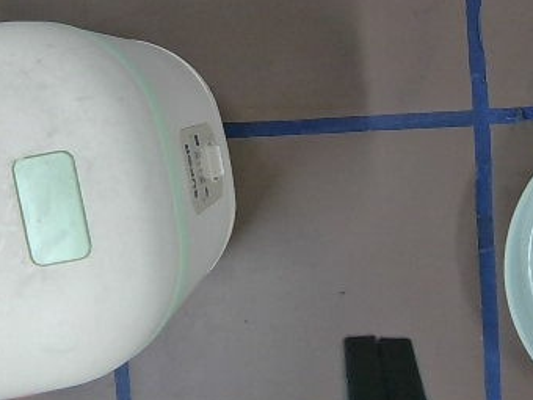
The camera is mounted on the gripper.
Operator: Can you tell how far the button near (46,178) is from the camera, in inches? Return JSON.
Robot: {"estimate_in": 11.6}
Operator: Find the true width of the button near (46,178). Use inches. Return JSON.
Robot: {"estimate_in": 1.0}
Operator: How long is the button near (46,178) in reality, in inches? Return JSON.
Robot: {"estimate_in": 1.8}
